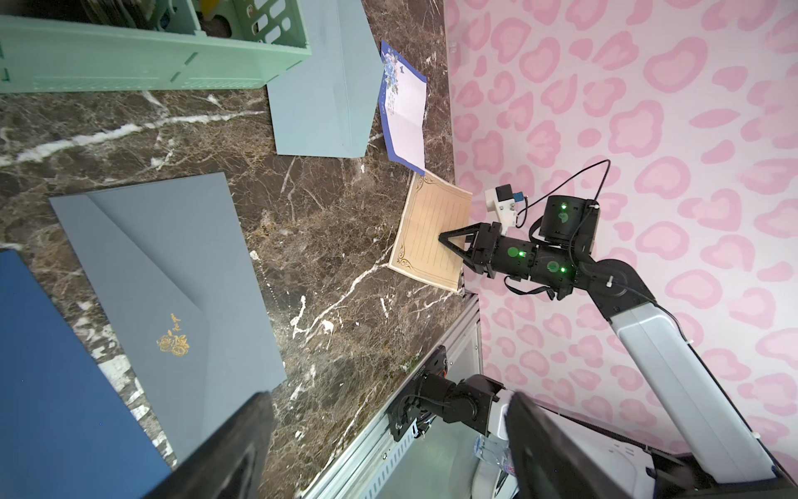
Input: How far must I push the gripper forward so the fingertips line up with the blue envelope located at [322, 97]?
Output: 31.0 centimeters
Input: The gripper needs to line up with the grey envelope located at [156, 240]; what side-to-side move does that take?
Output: left 18.6 centimeters
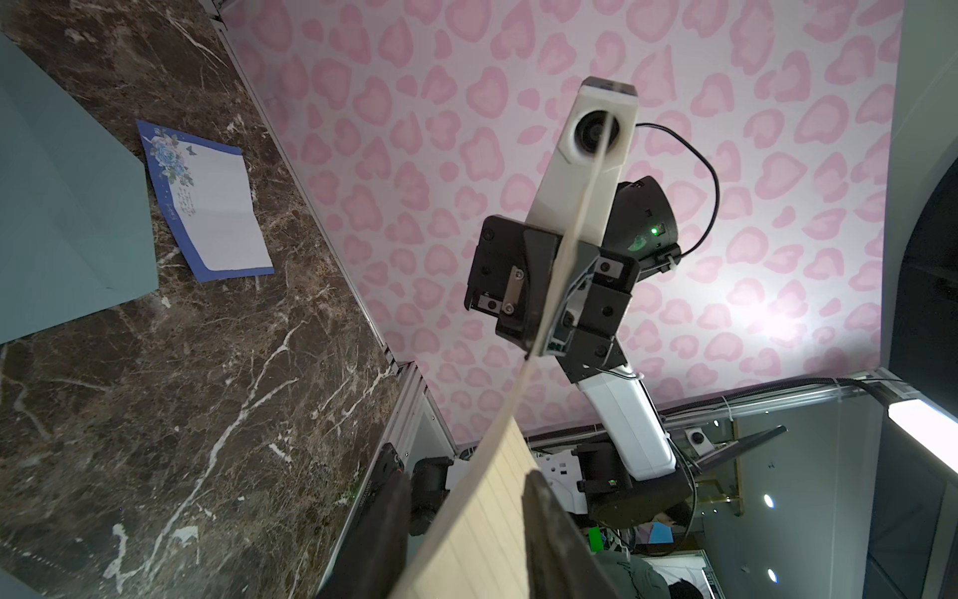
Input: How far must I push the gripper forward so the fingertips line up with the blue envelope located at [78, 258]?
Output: 20.5 centimeters
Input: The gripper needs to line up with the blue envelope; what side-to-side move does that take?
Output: left 33.0 centimeters
